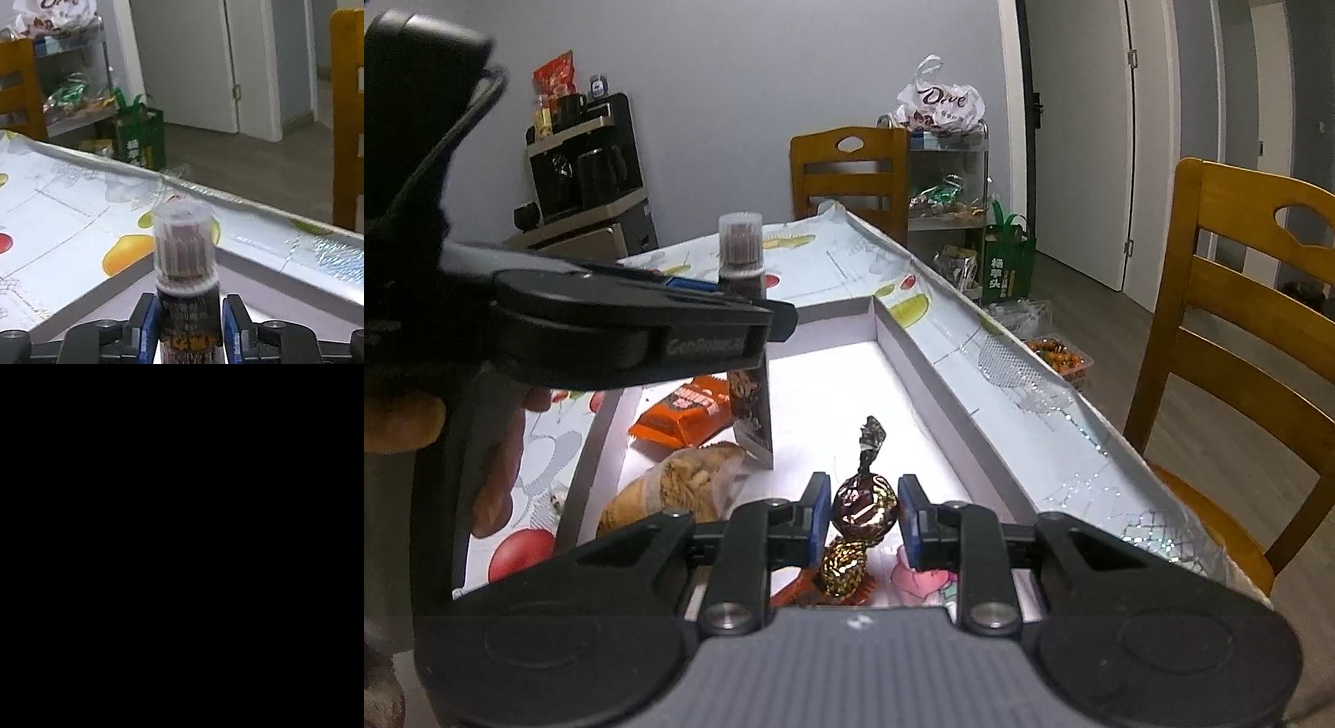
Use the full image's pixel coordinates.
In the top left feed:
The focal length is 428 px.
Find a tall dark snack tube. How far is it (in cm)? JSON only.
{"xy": [191, 361], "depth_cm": 12.9}
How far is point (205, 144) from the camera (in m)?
2.558
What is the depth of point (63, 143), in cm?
143.9
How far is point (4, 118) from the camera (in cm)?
122.1
